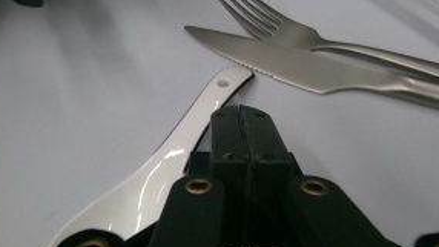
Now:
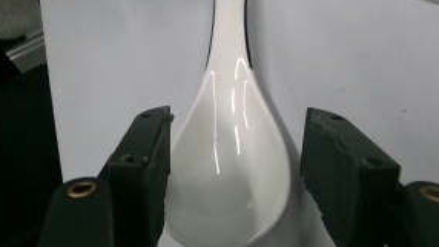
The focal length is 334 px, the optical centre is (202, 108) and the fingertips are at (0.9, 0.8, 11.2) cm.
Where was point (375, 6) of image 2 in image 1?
[257, 92]
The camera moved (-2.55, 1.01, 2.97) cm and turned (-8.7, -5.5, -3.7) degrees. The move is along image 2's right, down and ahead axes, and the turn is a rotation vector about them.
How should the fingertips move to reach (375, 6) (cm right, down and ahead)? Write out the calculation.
Same point in image 1: (257, 92)
Lens distortion: small
With the camera's turn undone = (257, 92) rotated by (8.7, 5.5, 3.7) degrees = (295, 44)
Shift in x = 295 - 375 = -80 px
Pixels from centre = 295 - 202 = 93 px
Depth = (focal length * move right - pixels from centre * move ahead) / shift = (334 * (-2.55) - 93 * 2.97) / (-80) = (-851.7 - 276.21) / (-80) = -1127.91 / (-80) = 14.1 cm
Right of the camera = (x - centre x) * depth / focal length = (375 - 202) * 14.1 / 334 = 7.3 cm
Down from the camera = (y - centre y) * depth / focal length = (6 - 108) * 14.1 / 334 = -4.3 cm
Offset = (right, down, depth) - fingertips = (7.3, -4.3, 14.1) - (0.9, 0.8, 11.2) = (6.4, -5.1, 2.9) cm
Would closing now pinch that exact spot? no
